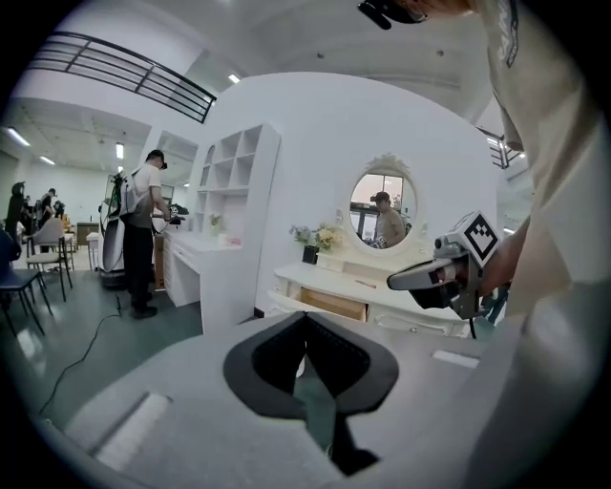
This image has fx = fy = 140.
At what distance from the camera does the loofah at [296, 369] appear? There isn't a loofah in this view.
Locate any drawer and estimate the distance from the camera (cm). [334, 305], 72.0 centimeters
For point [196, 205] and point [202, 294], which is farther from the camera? point [196, 205]
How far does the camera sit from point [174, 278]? roughly 120.1 centimeters
